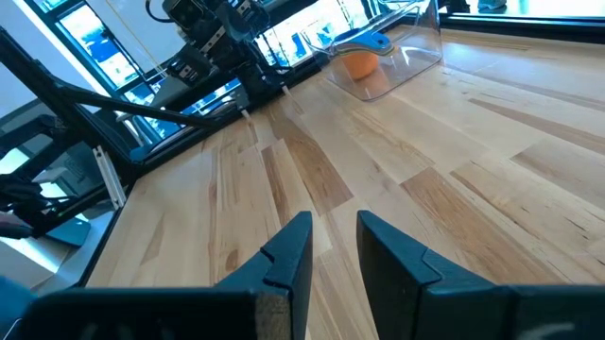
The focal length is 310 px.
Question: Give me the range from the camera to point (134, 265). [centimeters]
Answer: 43.3

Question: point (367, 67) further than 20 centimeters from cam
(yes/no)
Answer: Yes

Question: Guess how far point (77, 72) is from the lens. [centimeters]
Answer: 299.0

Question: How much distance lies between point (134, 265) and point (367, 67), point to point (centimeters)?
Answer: 45.0

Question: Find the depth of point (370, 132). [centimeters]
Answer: 41.7

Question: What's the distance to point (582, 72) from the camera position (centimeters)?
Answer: 31.6

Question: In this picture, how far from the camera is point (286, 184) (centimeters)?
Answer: 41.2

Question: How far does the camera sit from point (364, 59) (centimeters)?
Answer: 46.3

